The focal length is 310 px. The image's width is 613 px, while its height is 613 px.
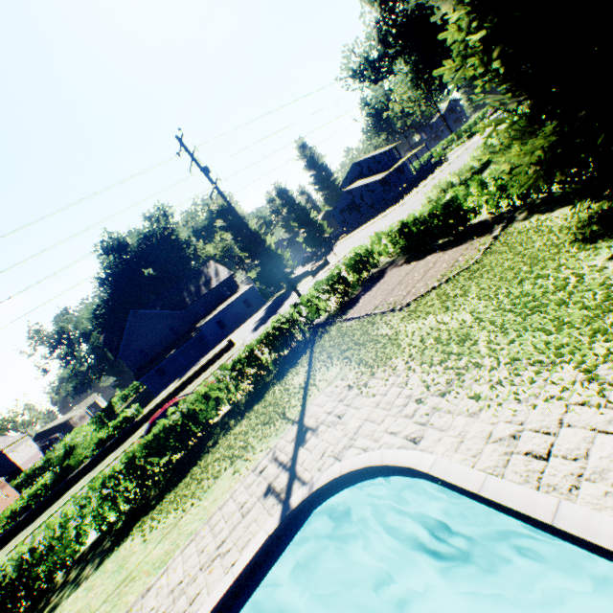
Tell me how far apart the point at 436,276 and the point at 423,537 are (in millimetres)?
8205

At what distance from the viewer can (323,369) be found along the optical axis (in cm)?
1101

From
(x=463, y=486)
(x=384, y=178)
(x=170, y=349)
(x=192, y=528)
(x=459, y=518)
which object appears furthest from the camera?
(x=384, y=178)

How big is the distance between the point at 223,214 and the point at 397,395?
40239 millimetres

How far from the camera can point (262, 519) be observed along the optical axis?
638cm

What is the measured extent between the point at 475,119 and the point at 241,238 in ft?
238

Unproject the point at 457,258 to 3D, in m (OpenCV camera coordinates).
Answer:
(5.71, -1.83, 11.59)

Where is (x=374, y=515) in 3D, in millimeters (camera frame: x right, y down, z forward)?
(1377, 4268, 6250)

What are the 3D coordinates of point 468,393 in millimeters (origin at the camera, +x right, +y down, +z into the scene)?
(2979, 1591, 5625)

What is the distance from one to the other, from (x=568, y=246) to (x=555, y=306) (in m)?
2.52

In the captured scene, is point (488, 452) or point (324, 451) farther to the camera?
point (324, 451)

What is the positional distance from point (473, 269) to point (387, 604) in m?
8.85

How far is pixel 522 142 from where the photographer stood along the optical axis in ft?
24.1

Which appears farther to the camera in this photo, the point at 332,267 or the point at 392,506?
the point at 332,267

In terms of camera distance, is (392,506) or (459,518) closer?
(459,518)

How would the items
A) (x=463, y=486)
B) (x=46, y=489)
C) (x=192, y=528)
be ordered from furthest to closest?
(x=46, y=489) → (x=192, y=528) → (x=463, y=486)

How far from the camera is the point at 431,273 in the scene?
12.0m

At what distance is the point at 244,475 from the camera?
830cm

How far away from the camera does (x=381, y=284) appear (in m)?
15.1

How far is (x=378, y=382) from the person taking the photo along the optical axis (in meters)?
7.88

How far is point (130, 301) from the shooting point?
57500mm

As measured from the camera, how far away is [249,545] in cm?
600

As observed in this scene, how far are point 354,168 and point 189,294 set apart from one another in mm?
40484
